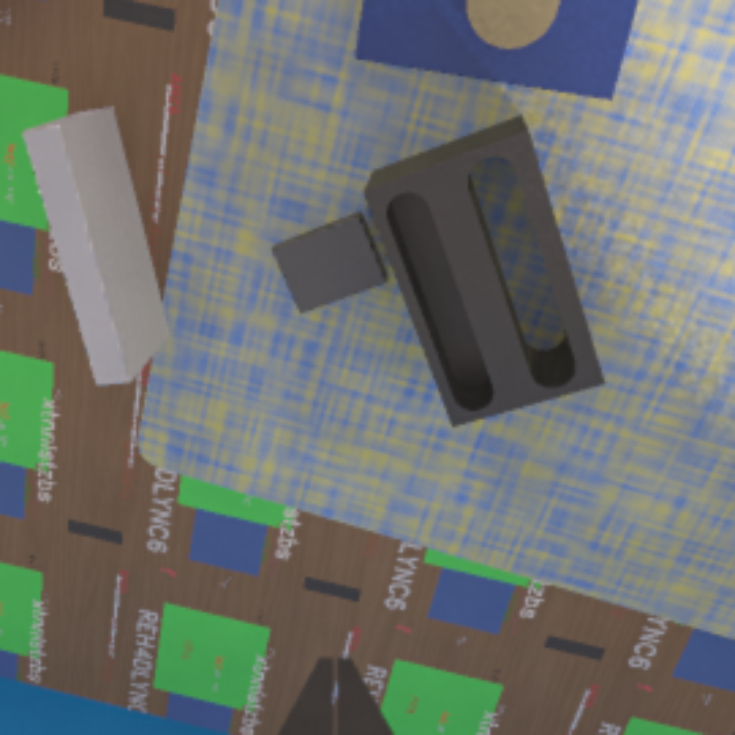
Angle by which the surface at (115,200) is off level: 90 degrees
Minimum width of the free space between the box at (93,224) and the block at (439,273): 12.8 centimeters
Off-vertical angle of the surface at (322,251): 90 degrees
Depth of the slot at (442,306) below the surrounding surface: 2.9 centimeters
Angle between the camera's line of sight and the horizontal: 66 degrees
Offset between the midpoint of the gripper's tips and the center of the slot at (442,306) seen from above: 3.8 centimeters
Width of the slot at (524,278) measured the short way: 2.2 centimeters
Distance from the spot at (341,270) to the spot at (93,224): 12.7 centimeters
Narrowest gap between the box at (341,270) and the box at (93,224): 7.0 centimeters
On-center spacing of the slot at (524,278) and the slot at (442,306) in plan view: 4.0 centimeters
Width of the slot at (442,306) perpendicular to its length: 2.0 centimeters
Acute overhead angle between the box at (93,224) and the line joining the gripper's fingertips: 81 degrees
